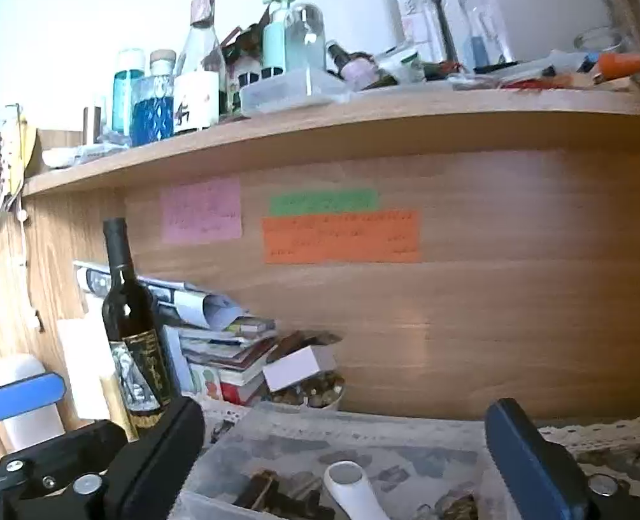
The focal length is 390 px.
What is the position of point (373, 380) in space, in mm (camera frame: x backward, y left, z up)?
(-498, -70, -159)

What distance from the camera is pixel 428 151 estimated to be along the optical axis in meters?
0.42

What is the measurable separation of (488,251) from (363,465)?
279 millimetres

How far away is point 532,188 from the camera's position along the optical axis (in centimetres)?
39.8

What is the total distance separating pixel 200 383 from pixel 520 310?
0.40 m

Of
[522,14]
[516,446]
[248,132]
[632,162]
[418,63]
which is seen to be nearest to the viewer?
[516,446]

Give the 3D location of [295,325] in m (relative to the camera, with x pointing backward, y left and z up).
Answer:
(-0.527, 0.033, -0.088)

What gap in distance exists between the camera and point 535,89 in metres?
0.20

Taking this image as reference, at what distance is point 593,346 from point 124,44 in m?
0.83

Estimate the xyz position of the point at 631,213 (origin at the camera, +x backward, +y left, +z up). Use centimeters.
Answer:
(-35.3, -36.1, 6.7)

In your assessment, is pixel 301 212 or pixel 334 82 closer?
pixel 334 82

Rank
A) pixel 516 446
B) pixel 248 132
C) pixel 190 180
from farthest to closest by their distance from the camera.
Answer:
pixel 190 180
pixel 248 132
pixel 516 446

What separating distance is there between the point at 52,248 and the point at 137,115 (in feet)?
0.82

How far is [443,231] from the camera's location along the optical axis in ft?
1.45

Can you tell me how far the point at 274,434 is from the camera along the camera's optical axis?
0.42m

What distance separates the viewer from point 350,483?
0.30 metres

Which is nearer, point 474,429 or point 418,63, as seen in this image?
point 418,63

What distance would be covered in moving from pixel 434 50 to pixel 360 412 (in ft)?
1.53

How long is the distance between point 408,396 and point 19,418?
1.619ft

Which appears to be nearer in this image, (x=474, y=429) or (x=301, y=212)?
(x=474, y=429)

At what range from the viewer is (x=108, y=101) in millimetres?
432

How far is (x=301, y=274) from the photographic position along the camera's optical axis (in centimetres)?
51.4

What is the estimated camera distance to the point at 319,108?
25.0cm
